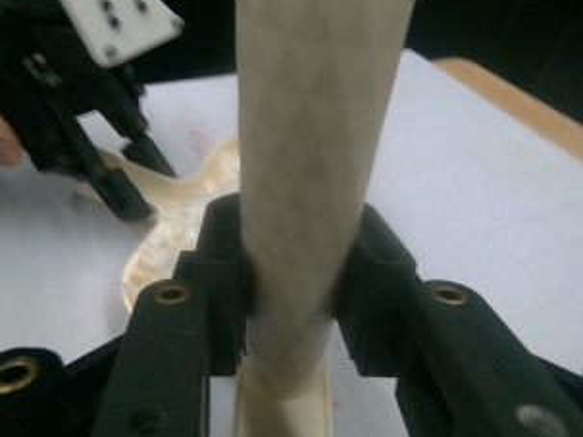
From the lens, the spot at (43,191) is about 28.2 cm away.
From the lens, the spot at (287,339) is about 9.4 cm away.
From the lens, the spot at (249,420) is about 11.2 cm away.
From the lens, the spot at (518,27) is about 126.0 cm away.
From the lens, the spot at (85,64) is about 19.4 cm away.
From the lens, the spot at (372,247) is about 8.2 cm away.
